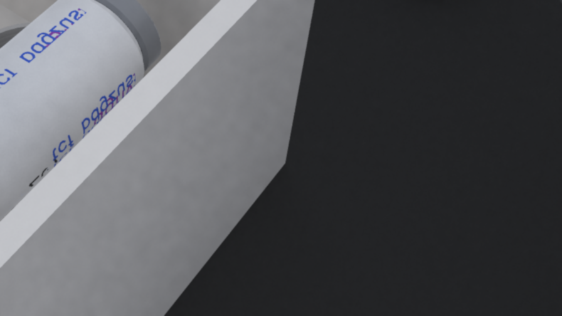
The point at (x=275, y=128) appears at a camera distance of 50 cm.
Going straight from the point at (x=241, y=216) to the point at (x=401, y=26) covers 22 cm.
As the crow flies, the point at (x=211, y=256) to the point at (x=120, y=94) is 15 cm.
The point at (x=9, y=94) lies at roughly 38 cm from the camera.
From where the picture was taken, the point at (x=401, y=26) is about 65 cm away.
From where the picture was taken, the point at (x=120, y=94) is about 43 cm away.
Measured from the camera, the point at (x=241, y=216) is 54 cm away.
